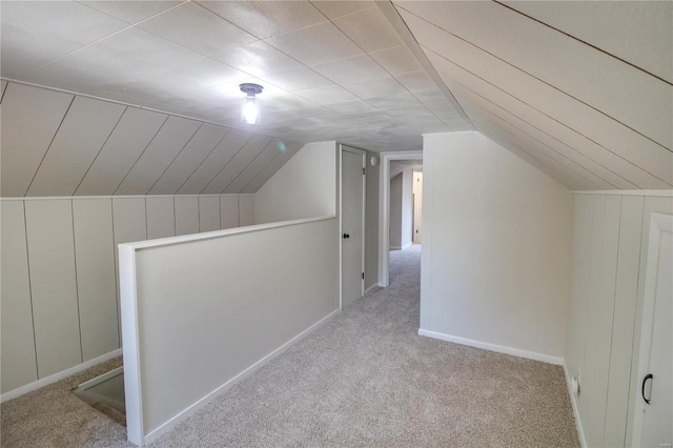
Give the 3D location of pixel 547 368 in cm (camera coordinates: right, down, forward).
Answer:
(177, 122, 278)

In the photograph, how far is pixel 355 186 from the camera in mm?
4309

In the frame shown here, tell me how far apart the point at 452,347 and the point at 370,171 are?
2.55 m

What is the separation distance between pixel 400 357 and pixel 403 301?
148 cm

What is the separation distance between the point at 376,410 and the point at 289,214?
8.28ft

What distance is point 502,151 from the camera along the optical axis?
295 cm

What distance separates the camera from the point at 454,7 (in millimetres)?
709

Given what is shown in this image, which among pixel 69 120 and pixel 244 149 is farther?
pixel 244 149

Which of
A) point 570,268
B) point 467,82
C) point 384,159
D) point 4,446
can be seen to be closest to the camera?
point 467,82

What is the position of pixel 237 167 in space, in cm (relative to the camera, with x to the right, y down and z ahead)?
(-110, -62, 365)

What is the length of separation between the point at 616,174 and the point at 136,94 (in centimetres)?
245

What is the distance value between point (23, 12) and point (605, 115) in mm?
1724

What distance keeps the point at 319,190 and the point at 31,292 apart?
2.70 meters

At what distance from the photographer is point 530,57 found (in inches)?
28.0

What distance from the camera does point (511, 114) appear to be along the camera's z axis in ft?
4.50

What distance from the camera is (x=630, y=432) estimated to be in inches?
47.8

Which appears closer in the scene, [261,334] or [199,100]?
[199,100]

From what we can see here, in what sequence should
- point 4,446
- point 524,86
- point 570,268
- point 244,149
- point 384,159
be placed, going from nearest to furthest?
point 524,86 < point 4,446 < point 570,268 < point 244,149 < point 384,159

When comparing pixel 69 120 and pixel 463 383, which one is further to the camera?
pixel 463 383

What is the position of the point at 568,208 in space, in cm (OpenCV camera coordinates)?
(192, -13, 273)

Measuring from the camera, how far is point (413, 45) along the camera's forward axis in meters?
1.29

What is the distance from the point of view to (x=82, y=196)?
2.71 meters

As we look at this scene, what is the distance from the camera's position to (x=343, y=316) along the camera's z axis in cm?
396
